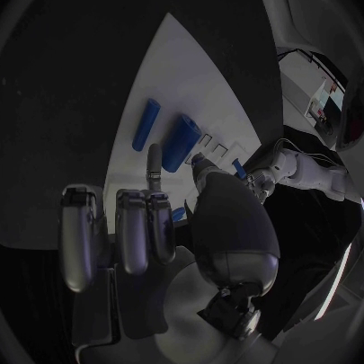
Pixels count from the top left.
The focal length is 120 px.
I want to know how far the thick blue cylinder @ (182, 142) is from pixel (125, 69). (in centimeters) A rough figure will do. 8 centimeters
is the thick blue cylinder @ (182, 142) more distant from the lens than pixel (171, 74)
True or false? true
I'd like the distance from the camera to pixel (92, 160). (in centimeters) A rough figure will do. 12 centimeters
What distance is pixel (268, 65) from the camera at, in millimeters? 129 millimeters
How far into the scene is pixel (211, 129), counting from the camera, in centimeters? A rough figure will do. 17 centimeters
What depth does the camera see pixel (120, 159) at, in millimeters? 136 millimeters
